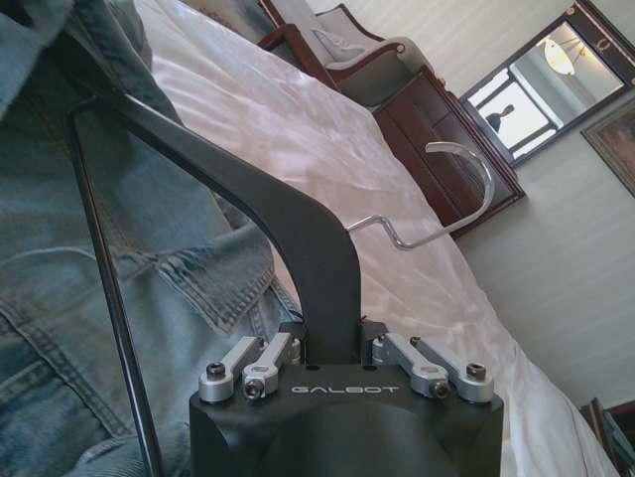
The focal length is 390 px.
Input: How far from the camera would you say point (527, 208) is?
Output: 297 centimetres.
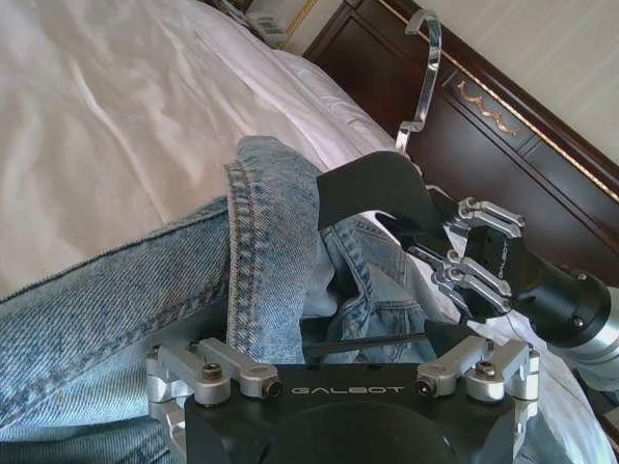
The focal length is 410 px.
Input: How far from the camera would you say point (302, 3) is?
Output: 232 centimetres.
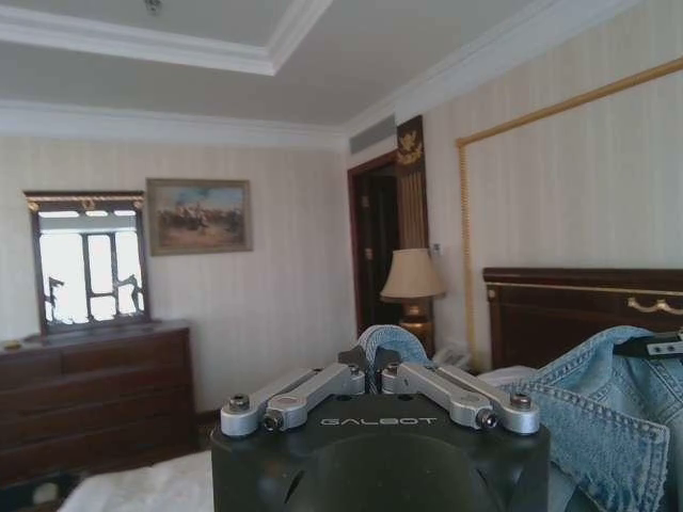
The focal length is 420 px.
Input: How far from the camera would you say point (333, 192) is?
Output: 403 centimetres.
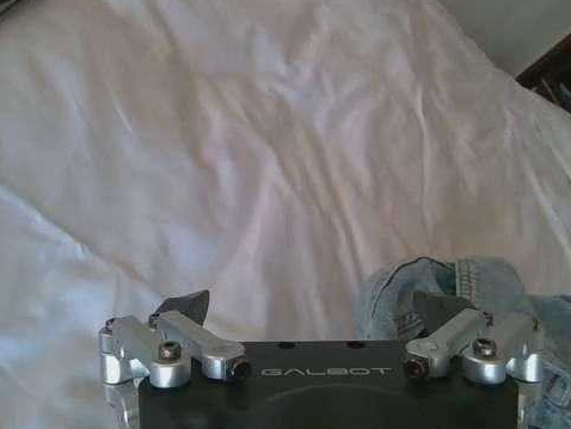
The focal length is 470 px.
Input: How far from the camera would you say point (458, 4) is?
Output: 330 centimetres.
